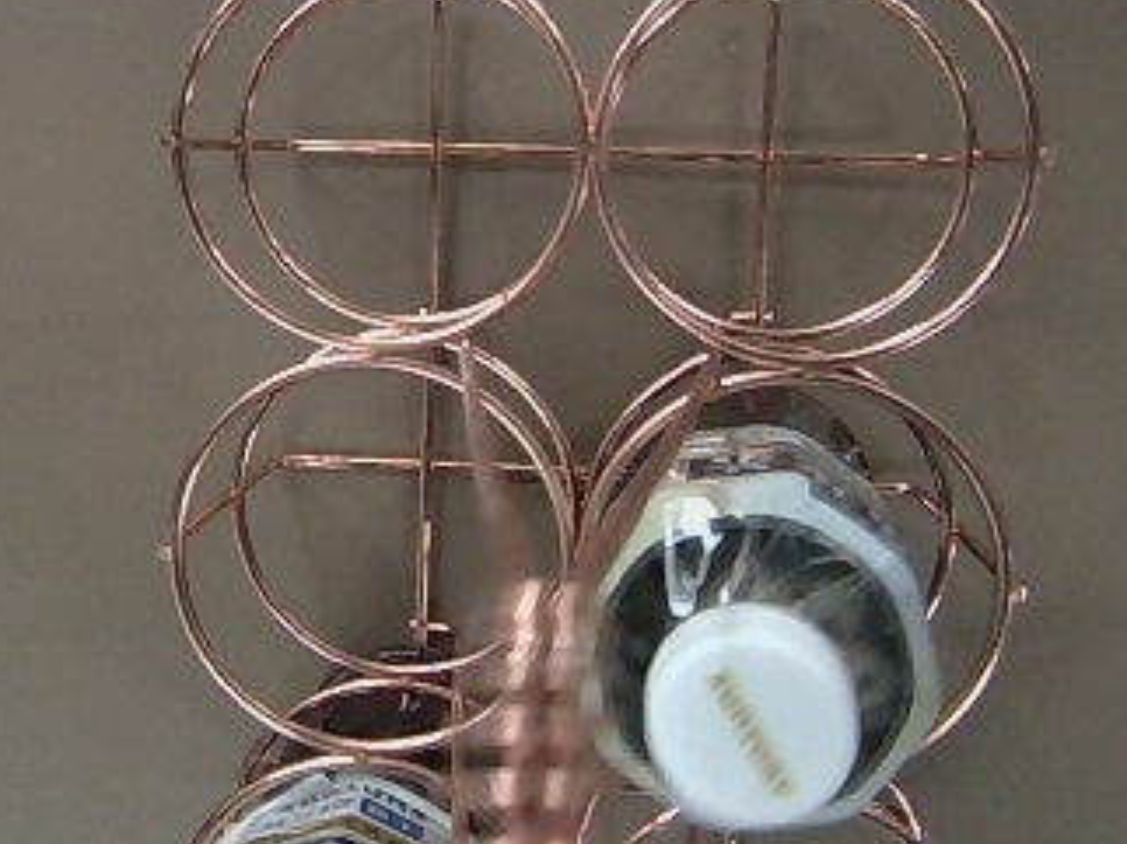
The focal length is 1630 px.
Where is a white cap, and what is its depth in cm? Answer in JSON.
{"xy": [747, 691], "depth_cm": 25.9}
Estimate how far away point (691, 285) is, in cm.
44.2
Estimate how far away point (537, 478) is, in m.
0.450
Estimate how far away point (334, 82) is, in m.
0.451
